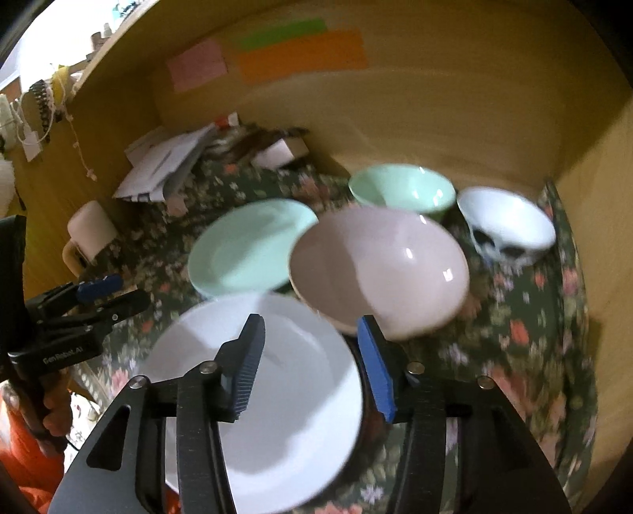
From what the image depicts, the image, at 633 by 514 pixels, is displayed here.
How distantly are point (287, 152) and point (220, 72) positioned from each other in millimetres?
221

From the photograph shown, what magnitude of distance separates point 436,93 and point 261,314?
14.07 inches

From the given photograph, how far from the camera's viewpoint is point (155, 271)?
33.0 centimetres

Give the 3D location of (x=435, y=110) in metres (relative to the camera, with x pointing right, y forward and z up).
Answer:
(0.179, 0.263, 0.215)

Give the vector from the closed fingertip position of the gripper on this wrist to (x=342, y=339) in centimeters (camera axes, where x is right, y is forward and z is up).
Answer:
(2.4, 4.9, -2.2)

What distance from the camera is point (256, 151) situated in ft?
1.112

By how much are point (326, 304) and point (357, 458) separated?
0.439 ft

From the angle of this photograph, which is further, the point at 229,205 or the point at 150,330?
the point at 229,205

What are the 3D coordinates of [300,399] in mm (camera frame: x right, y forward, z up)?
(-7, 169, -107)

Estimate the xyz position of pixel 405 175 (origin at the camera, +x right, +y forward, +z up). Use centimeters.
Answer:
(15.0, 34.5, 13.5)

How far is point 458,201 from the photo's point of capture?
258 millimetres

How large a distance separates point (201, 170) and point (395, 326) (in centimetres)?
33.6

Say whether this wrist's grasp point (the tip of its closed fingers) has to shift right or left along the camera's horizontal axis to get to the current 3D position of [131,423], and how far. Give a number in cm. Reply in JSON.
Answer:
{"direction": "left", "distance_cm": 5.0}

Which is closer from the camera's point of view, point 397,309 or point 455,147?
point 397,309

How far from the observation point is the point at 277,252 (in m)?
0.308

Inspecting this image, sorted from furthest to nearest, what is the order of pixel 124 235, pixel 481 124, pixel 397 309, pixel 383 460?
pixel 124 235 > pixel 481 124 > pixel 397 309 > pixel 383 460

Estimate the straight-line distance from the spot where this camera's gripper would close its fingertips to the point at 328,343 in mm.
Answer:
59

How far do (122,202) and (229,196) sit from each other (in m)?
0.258

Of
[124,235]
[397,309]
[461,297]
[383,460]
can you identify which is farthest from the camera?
[124,235]

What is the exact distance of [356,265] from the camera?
259 millimetres

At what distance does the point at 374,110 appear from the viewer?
0.303 meters

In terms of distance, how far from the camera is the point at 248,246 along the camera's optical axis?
328mm

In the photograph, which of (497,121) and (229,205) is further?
(229,205)

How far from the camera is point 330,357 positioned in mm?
174

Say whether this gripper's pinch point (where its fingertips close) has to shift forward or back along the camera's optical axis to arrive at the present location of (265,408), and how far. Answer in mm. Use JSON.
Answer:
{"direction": "forward", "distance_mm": 42}

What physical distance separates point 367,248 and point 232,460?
24.4 centimetres

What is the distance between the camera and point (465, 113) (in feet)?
0.802
